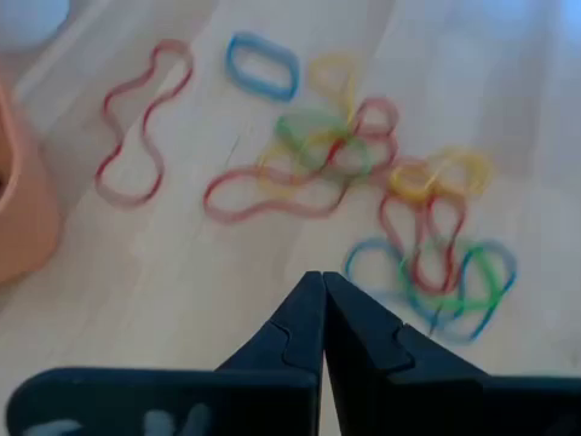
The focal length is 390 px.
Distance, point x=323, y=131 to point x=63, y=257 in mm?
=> 195
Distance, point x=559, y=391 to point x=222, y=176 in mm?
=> 248
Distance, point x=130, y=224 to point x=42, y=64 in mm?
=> 154
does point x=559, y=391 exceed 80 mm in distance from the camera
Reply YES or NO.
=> NO
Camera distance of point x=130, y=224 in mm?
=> 247
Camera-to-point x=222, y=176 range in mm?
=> 268
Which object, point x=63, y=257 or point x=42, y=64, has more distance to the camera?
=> point x=42, y=64
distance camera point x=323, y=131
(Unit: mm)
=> 293
